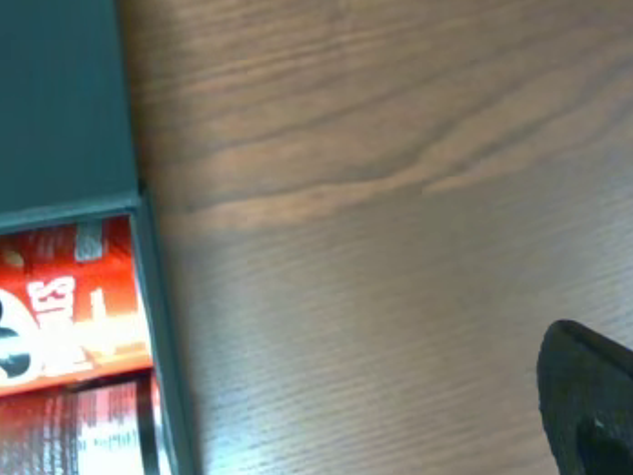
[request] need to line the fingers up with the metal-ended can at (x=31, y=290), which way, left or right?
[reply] Left
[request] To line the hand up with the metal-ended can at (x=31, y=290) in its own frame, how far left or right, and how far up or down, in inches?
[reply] 3.2 in to the left and 2.7 in down
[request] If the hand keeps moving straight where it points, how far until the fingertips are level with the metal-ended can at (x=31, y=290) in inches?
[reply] ~4.3 in
